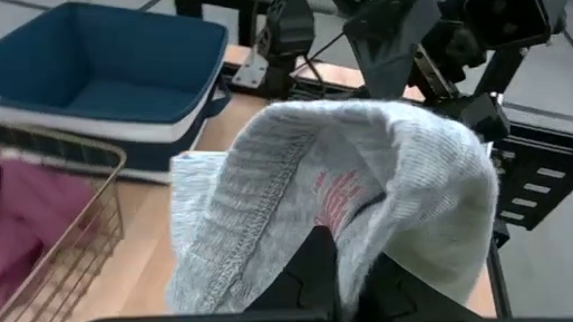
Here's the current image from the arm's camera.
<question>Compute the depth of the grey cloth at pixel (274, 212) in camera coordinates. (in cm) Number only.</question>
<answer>12.4</answer>
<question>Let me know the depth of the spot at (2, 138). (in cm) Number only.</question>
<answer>45.7</answer>
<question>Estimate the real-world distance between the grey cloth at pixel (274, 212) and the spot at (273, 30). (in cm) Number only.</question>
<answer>54.5</answer>
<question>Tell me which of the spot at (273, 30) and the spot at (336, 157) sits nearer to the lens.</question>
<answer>spot at (336, 157)</answer>
